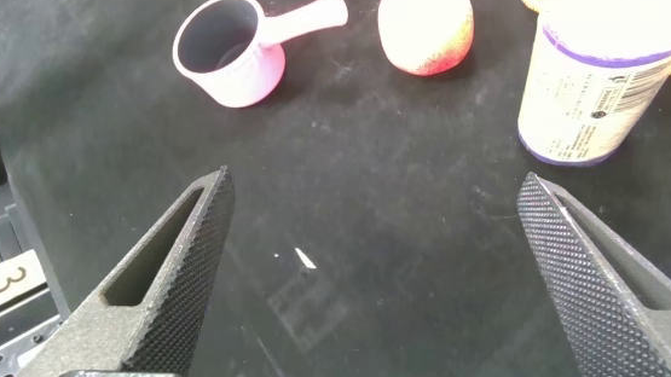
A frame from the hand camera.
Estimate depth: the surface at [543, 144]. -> 24.8 centimetres
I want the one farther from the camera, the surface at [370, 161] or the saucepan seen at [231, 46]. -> The saucepan seen at [231, 46]
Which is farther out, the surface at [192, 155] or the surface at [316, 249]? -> The surface at [192, 155]
